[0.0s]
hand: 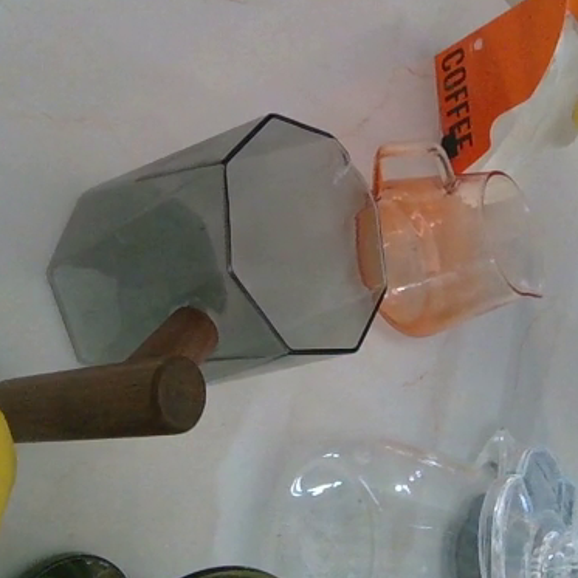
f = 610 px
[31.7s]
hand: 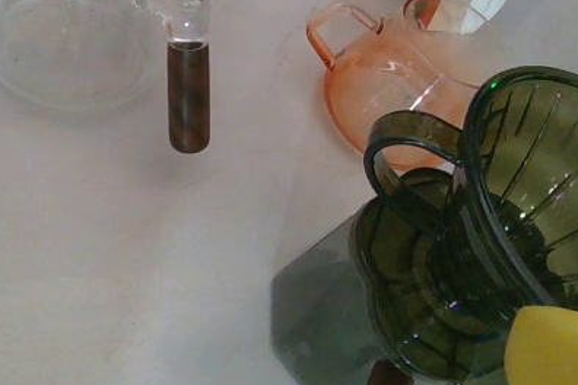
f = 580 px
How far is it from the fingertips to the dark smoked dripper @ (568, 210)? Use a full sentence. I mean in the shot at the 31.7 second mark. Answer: The dark smoked dripper @ (568, 210) is located 188 millimeters from the end effector's fingertips.
